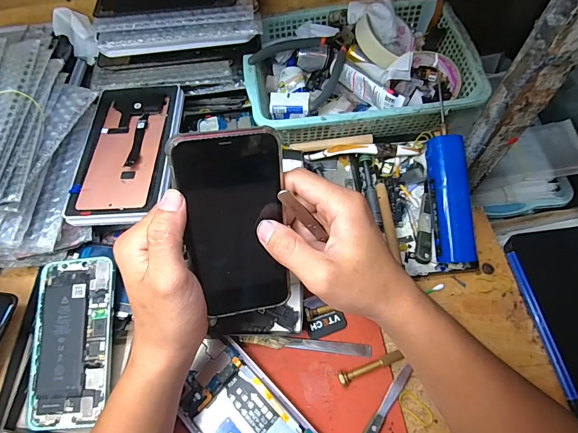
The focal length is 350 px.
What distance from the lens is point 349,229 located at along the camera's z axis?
242mm

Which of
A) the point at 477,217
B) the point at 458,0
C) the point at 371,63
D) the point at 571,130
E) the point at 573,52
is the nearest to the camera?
the point at 573,52

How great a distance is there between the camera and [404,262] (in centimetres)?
37.7

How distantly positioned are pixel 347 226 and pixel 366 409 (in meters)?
0.183

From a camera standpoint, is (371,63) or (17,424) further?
(371,63)

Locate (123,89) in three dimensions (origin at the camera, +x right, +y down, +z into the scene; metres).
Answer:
(-0.201, -0.154, 0.423)

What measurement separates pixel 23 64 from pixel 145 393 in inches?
12.99

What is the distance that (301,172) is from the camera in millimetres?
261

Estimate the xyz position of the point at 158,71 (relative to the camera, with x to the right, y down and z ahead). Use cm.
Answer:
(-16.1, -17.9, 43.2)

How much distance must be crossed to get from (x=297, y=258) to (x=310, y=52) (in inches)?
12.39

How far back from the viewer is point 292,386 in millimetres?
327

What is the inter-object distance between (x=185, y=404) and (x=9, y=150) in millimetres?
277

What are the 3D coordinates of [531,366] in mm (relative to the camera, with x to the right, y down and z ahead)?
(226, 140, 326)

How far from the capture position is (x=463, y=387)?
0.807ft

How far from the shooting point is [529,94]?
272mm

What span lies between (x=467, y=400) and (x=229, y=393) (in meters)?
0.197

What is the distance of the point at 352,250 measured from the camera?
0.785 feet

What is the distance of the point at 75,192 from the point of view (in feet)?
1.187

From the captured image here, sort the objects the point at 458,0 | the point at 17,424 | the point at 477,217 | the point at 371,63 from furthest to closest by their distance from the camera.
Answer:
the point at 458,0 → the point at 371,63 → the point at 477,217 → the point at 17,424

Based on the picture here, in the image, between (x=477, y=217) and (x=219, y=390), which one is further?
(x=477, y=217)

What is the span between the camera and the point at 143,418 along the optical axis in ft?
0.794

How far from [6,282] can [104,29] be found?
0.304 meters

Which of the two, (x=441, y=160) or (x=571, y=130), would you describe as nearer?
(x=441, y=160)
